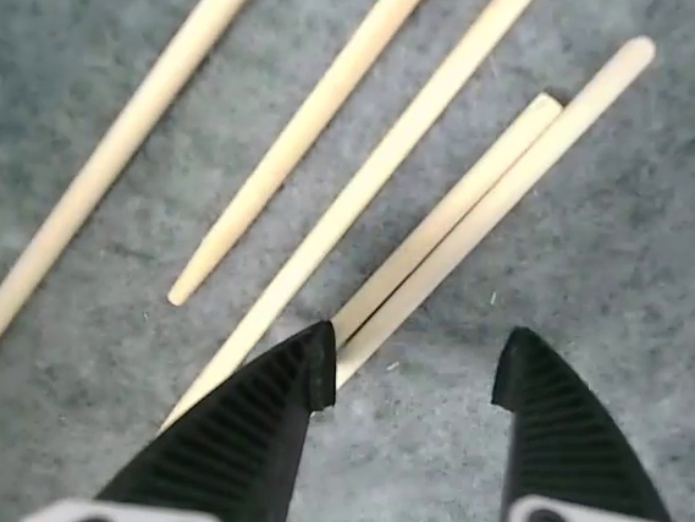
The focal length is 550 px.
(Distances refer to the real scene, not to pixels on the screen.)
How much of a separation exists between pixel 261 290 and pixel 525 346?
67mm

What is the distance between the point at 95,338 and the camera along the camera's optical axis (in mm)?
156

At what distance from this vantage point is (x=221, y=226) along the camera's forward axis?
0.451 ft

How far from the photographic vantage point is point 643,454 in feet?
0.50

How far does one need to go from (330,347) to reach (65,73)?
9.2 centimetres

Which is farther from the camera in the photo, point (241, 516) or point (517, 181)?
point (517, 181)

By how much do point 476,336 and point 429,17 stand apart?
0.08 metres

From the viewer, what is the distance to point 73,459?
0.17 m

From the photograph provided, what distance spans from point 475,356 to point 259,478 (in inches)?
2.91

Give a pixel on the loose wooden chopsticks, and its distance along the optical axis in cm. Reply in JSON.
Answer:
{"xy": [401, 143], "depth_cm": 12.5}

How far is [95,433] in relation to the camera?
16.8cm

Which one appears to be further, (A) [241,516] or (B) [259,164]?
(B) [259,164]

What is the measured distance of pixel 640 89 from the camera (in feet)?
0.38

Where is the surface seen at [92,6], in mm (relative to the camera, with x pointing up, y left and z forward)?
(59, 59, 129)

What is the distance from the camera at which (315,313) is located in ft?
0.48

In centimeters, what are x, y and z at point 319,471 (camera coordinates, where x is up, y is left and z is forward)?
(-6.0, 0.8, 16.2)

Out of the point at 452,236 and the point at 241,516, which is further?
the point at 452,236

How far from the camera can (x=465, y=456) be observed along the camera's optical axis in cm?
15.7
